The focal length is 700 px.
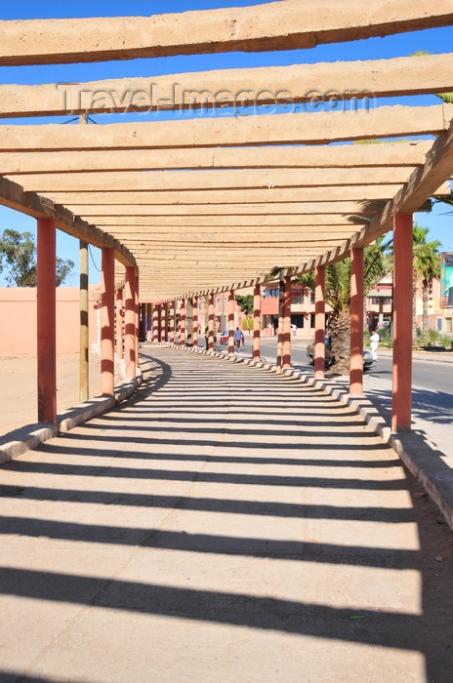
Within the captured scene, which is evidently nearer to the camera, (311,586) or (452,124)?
(311,586)

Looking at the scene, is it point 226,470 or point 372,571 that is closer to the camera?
point 372,571

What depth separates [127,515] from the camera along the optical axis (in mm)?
5184

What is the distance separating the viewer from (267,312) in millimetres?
76375

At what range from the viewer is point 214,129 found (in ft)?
19.3

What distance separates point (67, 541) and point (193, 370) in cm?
1772

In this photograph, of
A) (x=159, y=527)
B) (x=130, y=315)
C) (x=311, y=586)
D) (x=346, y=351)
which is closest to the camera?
(x=311, y=586)

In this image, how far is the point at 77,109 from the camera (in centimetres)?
527

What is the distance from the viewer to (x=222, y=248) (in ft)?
46.6

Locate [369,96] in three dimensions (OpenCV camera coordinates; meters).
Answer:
(1.04, -1.79, 5.09)

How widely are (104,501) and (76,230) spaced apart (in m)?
5.62

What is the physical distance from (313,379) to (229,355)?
12930mm

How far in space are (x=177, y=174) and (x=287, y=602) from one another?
5639 millimetres

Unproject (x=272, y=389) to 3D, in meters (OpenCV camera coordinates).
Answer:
(1.03, 1.07, 15.45)

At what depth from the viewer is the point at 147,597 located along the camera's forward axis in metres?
3.64

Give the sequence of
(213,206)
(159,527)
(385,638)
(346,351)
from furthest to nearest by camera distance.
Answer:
1. (346,351)
2. (213,206)
3. (159,527)
4. (385,638)

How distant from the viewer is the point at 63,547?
442 centimetres

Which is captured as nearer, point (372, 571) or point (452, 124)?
point (372, 571)

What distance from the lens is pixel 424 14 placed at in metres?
4.00

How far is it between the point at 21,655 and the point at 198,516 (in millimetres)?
2271

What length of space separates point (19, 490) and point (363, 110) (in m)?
4.28

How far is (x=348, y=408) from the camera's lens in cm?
1186

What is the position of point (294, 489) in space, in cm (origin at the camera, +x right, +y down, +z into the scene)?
(59, 128, 606)
